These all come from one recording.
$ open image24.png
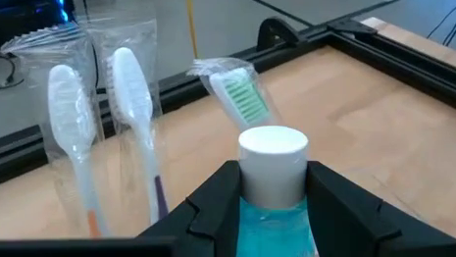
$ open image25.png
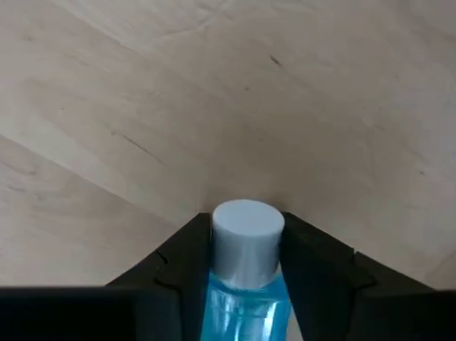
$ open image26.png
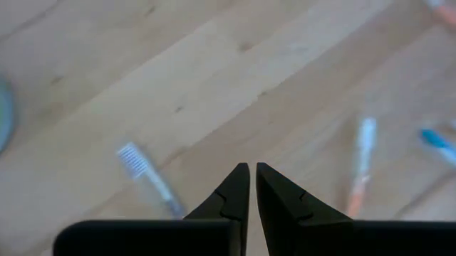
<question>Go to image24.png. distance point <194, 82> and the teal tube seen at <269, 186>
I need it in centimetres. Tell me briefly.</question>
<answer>Roughly 28.1 cm in a straight line.</answer>
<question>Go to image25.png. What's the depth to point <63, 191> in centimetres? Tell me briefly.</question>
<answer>11.1 cm.</answer>
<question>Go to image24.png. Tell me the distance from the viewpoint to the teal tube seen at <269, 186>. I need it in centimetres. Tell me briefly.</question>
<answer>It's 9.9 cm away.</answer>
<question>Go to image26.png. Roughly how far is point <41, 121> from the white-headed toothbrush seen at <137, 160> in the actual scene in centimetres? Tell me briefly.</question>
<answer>Roughly 9.4 cm in a straight line.</answer>
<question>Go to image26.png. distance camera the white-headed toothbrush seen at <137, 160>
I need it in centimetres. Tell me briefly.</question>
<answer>It's about 22.0 cm away.</answer>
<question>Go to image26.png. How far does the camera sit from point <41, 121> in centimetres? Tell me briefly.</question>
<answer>It's about 21.1 cm away.</answer>
